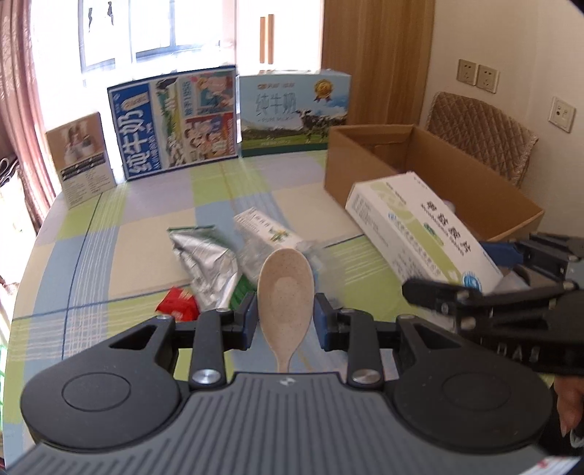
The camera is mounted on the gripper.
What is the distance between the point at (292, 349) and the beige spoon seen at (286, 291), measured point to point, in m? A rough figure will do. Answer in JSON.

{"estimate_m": 0.03}

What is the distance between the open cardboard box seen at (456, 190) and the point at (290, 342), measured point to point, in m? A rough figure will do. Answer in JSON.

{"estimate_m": 0.47}

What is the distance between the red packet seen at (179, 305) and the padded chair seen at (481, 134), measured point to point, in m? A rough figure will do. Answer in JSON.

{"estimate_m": 0.94}

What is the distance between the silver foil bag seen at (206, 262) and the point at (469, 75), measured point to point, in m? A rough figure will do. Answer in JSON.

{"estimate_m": 1.00}

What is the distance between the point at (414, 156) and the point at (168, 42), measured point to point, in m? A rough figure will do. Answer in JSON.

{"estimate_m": 2.86}

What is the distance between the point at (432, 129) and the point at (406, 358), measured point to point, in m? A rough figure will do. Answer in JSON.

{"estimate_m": 1.02}

